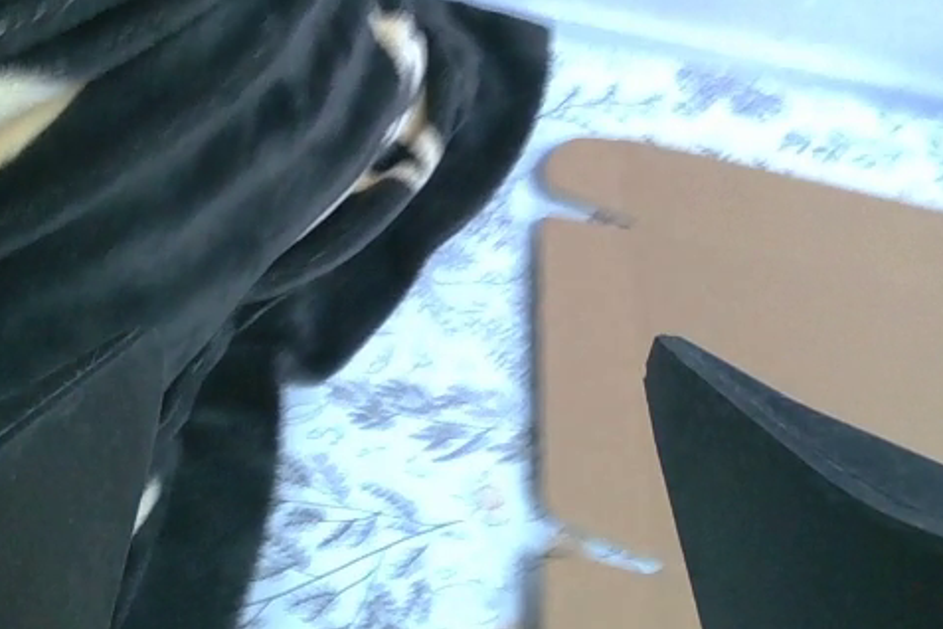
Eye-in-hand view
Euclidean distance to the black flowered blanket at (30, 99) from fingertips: 13.3 cm
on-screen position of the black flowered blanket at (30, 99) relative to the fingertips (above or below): above
